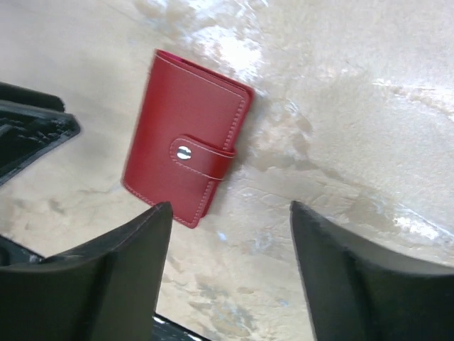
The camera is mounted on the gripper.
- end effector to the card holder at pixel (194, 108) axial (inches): 2.5
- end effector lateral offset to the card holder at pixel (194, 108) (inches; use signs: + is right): -0.9
